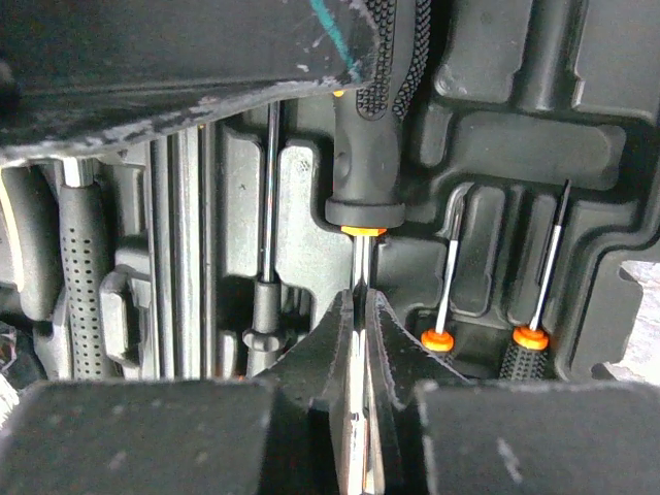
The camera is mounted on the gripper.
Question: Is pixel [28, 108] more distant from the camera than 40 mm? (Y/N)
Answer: Y

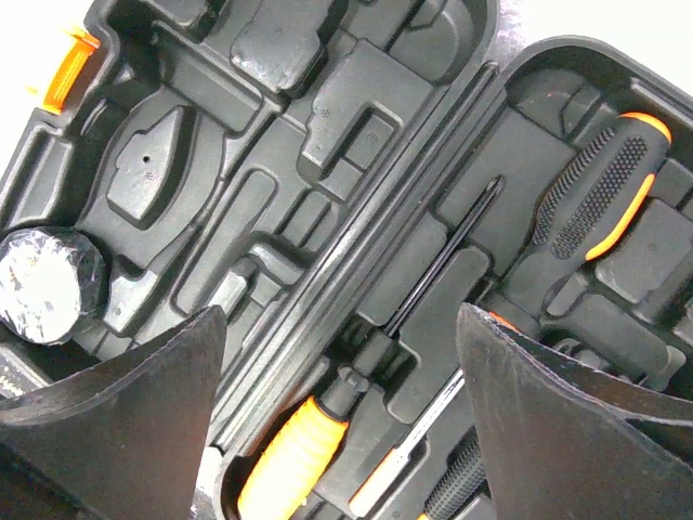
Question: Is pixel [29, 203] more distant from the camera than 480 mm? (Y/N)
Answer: N

